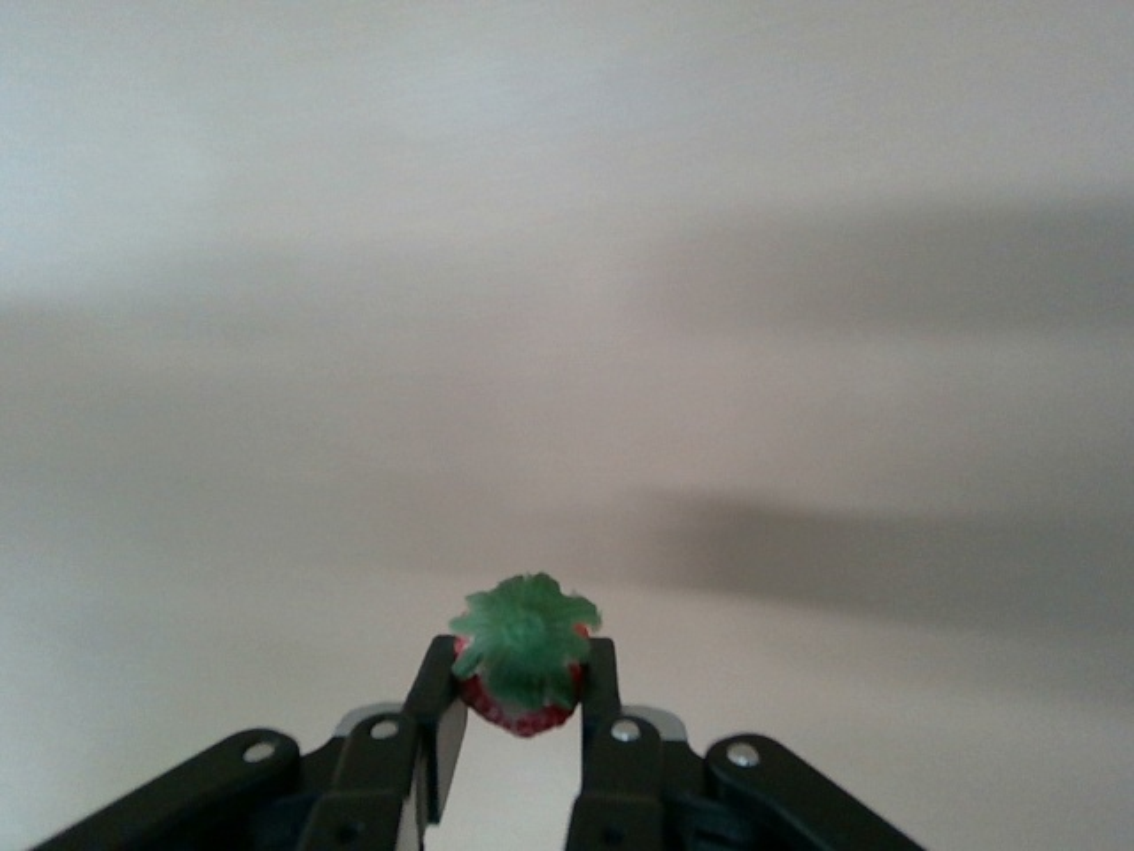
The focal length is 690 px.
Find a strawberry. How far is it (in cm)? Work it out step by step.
Pixel: (521, 646)
Edge pixels: (481, 716), (559, 591)
Apparent span = sqrt((559 - 481)^2 + (716 - 591)^2) = 147 px
Physical span ≈ 2.9 cm
Distance from the camera = focal length * physical span / apparent span = 690 * 2.9 / 147 = 13.6 cm
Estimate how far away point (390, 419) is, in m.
0.24
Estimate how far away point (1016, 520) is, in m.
0.19
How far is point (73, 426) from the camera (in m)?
0.29
